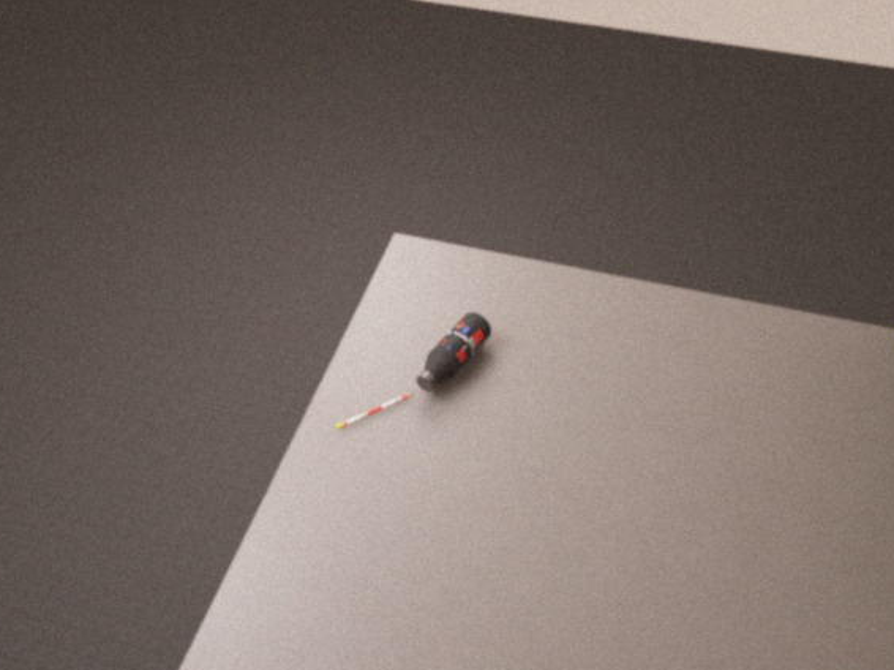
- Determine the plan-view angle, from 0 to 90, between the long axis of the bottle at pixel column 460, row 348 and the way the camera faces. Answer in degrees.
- 29 deg
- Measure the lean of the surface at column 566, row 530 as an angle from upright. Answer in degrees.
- 90 deg
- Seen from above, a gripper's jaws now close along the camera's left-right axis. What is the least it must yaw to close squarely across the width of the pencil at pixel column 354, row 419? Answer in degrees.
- 53 deg
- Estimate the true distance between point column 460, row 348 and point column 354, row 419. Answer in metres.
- 0.195 m
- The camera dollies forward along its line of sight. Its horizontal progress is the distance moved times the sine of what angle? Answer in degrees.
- 45 deg
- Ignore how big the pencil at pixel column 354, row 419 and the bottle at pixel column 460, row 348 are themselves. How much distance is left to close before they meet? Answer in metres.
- 0.013 m
